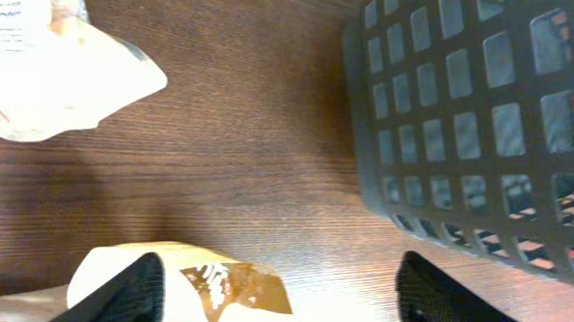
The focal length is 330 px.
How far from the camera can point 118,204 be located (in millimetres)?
203

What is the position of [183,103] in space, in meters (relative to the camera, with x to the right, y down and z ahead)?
(-0.072, -0.040, 0.227)

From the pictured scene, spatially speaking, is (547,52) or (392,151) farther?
(392,151)

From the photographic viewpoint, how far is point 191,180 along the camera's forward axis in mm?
225

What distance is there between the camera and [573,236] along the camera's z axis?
0.450ft

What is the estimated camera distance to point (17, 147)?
7.17 inches

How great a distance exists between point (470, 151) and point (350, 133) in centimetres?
12.7

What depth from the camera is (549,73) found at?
13.6 cm

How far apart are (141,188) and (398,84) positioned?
7.42 inches

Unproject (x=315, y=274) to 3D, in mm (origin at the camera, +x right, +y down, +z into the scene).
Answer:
(24, 93, 267)

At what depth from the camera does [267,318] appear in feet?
0.664

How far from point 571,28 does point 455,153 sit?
0.079 meters

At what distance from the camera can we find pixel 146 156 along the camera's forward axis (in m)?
0.213

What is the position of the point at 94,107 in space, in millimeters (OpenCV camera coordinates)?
(-92, -26, 156)

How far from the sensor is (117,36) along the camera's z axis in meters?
0.210

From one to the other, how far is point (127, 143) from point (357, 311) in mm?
231

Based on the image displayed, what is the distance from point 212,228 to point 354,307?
0.148 meters

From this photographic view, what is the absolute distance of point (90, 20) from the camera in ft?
0.667

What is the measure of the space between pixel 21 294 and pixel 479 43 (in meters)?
0.272

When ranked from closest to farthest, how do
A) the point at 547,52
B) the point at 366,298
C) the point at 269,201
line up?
the point at 547,52 → the point at 269,201 → the point at 366,298

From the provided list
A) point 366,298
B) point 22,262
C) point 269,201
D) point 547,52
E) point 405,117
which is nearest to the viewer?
point 547,52

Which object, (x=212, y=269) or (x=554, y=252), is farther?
(x=212, y=269)

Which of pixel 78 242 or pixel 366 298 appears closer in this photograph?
pixel 78 242
